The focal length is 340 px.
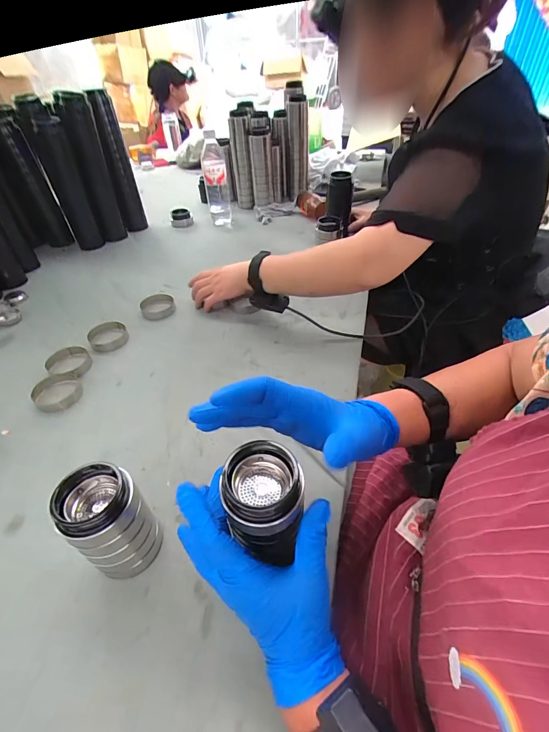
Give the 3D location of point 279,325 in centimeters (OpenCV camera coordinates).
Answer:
(0.9, -7.5, 64.2)

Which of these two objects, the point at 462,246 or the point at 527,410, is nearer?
the point at 527,410

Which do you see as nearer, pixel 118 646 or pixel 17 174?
pixel 118 646

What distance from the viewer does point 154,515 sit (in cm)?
38.8

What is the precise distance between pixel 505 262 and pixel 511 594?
68.4 centimetres

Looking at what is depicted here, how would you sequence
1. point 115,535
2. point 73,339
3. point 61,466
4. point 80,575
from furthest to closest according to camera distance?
point 73,339 > point 61,466 > point 80,575 > point 115,535

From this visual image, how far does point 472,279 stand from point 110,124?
3.077ft

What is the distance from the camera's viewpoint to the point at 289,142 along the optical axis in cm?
100.0

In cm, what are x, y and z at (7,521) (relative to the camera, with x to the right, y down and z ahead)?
(-29.5, 17.1, 37.9)

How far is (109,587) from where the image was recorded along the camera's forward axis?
0.33m

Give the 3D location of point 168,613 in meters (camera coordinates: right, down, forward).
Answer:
(-0.096, 0.224, 0.310)

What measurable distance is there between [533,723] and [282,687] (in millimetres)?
157

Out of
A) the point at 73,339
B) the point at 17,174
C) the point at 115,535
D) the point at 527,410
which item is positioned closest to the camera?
the point at 527,410

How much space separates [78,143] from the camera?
2.626ft

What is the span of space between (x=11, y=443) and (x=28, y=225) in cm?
72.4

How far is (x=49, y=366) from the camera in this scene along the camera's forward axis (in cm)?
55.0

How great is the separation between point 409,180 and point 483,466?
42.8 centimetres

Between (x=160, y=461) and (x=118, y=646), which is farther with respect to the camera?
(x=160, y=461)

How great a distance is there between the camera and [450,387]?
34.6 cm

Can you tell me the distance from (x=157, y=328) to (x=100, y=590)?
1.453 feet

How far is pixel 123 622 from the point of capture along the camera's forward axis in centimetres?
30.5

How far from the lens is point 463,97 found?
0.51 meters

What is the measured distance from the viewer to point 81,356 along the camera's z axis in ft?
1.90
